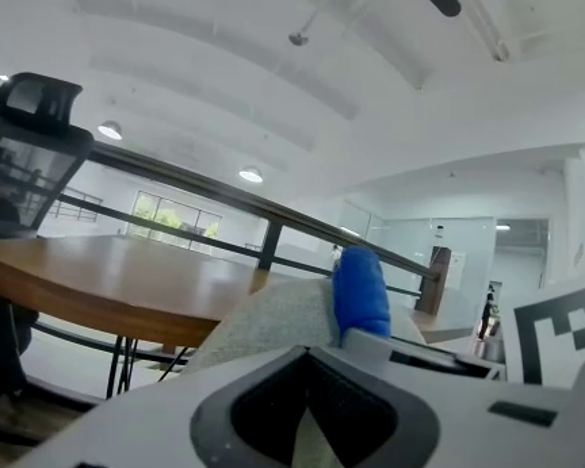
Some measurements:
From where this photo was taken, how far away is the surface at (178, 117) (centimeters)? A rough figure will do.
About 413 centimeters
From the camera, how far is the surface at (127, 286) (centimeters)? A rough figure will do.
About 16 centimeters
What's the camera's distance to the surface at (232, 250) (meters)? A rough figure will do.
About 0.80 meters
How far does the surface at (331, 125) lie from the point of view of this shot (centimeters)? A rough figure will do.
About 372 centimeters
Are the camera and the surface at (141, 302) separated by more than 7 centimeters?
Yes
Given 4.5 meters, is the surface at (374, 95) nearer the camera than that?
Yes
